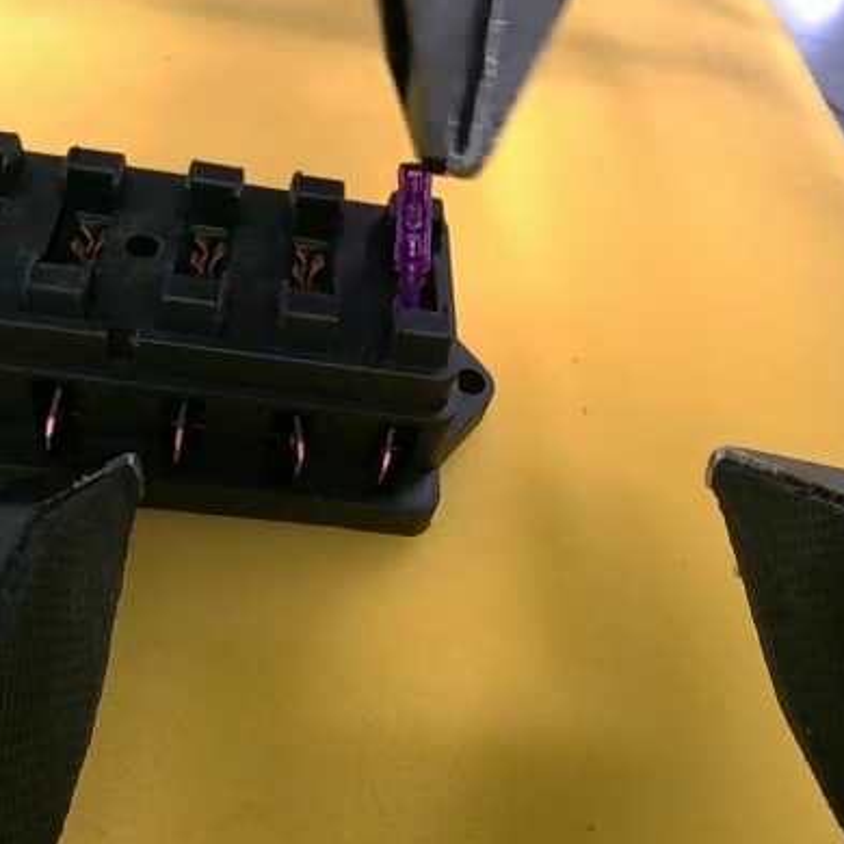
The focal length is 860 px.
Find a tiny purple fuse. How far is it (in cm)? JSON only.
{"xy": [414, 262], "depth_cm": 11.5}
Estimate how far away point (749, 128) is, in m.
0.21
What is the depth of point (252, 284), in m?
0.12
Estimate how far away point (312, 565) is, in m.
0.12
